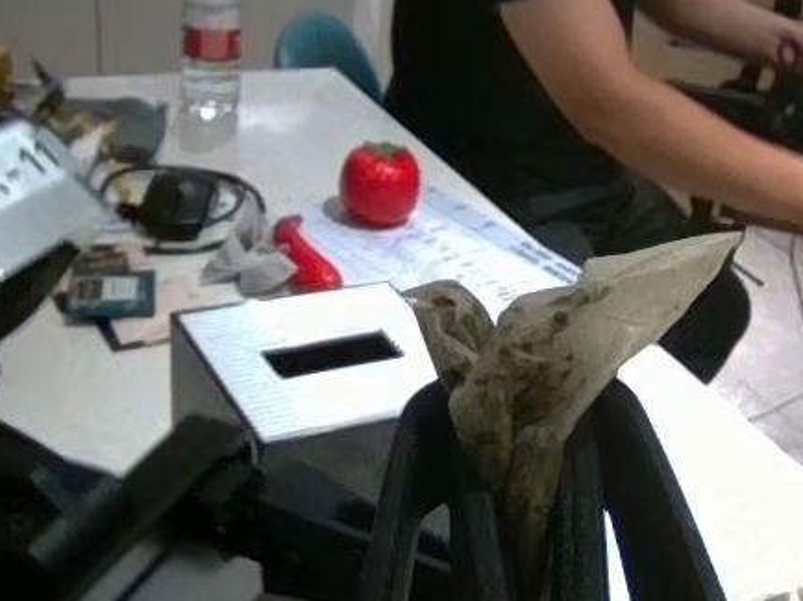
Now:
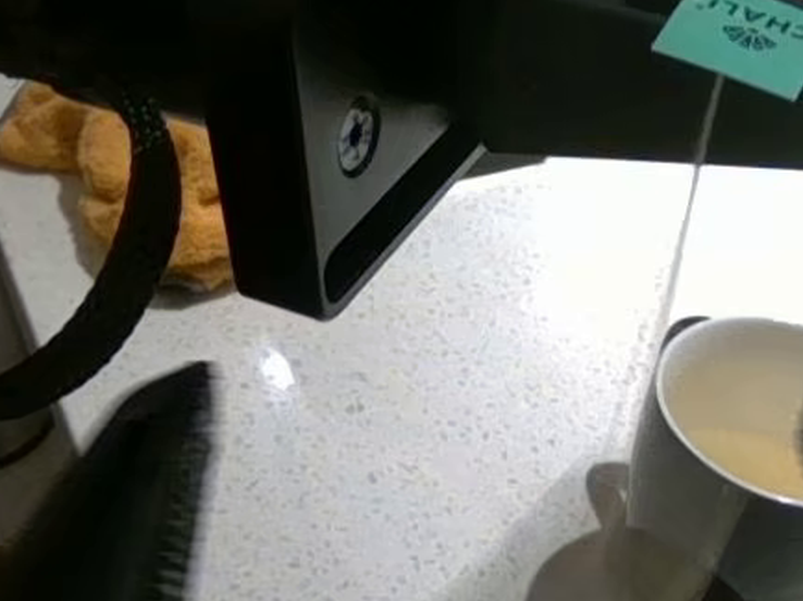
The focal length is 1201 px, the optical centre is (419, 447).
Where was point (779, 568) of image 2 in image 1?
out of view
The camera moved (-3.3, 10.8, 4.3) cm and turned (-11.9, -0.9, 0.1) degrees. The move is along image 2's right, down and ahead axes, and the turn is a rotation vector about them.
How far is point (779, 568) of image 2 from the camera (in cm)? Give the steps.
Match in image 1: out of view, so can't triangulate
Depth by eye ≈ 38.6 cm
